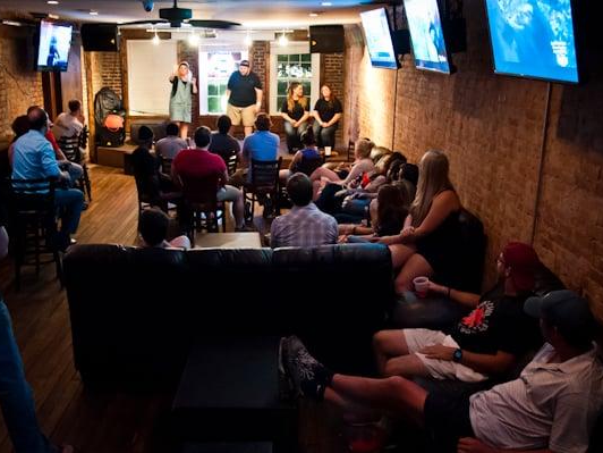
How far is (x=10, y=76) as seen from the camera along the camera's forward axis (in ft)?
32.4

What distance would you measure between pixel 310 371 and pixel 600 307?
1.47 meters

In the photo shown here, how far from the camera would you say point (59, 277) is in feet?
20.2

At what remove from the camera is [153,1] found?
7657 millimetres

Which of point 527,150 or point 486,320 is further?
point 527,150

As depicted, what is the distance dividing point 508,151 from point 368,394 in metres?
2.10

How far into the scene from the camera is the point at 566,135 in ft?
12.2

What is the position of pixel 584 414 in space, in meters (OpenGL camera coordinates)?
(1.06, -0.70, -2.54)

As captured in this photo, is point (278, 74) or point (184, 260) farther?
point (278, 74)

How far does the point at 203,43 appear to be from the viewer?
14.0 meters

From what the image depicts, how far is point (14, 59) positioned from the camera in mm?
9997

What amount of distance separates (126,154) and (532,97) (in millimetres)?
8827

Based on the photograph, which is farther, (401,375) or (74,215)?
(74,215)

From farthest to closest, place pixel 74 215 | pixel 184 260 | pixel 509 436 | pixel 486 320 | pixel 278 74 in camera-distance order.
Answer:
1. pixel 278 74
2. pixel 74 215
3. pixel 184 260
4. pixel 486 320
5. pixel 509 436

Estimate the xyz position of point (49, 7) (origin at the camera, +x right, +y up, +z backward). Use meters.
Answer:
(-3.40, 2.95, -9.09)

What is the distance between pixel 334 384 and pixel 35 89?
9078 mm

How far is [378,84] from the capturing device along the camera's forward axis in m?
9.99

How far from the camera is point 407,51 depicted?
7.71 meters

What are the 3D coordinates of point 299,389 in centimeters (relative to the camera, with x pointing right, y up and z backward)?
(-1, -84, -348)

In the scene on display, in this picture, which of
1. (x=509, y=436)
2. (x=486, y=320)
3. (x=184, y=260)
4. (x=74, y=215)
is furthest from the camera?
(x=74, y=215)

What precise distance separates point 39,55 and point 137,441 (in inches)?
313

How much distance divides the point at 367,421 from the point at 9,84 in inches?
327

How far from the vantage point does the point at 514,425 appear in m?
2.78
